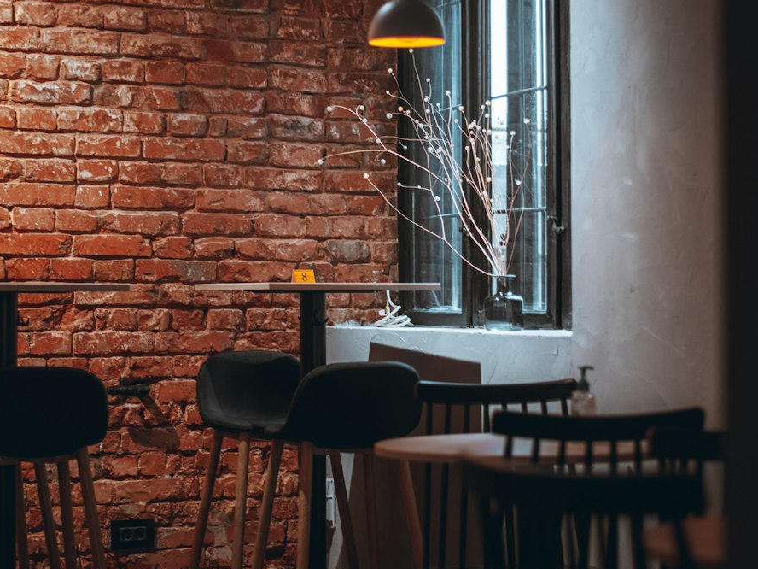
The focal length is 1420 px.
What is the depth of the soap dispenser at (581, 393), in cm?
343.6
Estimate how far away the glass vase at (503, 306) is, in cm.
481.6
